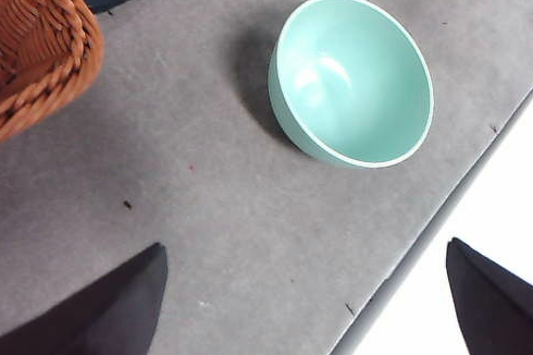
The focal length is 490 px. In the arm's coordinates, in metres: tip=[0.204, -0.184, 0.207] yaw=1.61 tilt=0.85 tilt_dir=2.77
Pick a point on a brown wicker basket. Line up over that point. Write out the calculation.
Brown wicker basket: pixel (25, 32)
Spot straight below the gripper: (176, 307)
Gap right in the picture ≈ -0.097 m
Gap up in the picture ≈ 0.130 m
Picture right, in the arm's axes = (cos(yaw), sin(yaw)) = (cos(1.61), sin(1.61)) = (-0.039, 0.999)
Picture up, in the arm's axes = (-sin(yaw), cos(yaw)) = (-0.999, -0.039)
Move = gap right · picture right + gap up · picture up = -0.097 · (-0.039, 0.999) + 0.130 · (-0.999, -0.039) = (-0.126, -0.102) m
Target = tip + move = (0.204, -0.184) + (-0.126, -0.102) = (0.078, -0.286) m
Length of the move = √((-0.126)² + (-0.102)²) = 0.162 m
Lined up already (within 0.02 m)? 0.162 ≥ 0.02, so no
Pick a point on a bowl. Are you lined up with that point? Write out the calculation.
Bowl: pixel (349, 77)
Spot straight below the gripper: (176, 307)
Gap right in the picture ≈ 0.111 m
Gap up in the picture ≈ 0.167 m
Picture right, in the arm's axes = (cos(yaw), sin(yaw)) = (cos(1.61), sin(1.61)) = (-0.039, 0.999)
Picture up, in the arm's axes = (-sin(yaw), cos(yaw)) = (-0.999, -0.039)
Move = gap right · picture right + gap up · picture up = 0.111 · (-0.039, 0.999) + 0.167 · (-0.999, -0.039) = (-0.171, 0.104) m
Target = tip + move = (0.204, -0.184) + (-0.171, 0.104) = (0.033, -0.080) m
Length of the move = √((-0.171)² + 0.104²) = 0.200 m
Lined up (within 0.02 m)? 0.200 ≥ 0.02, so no
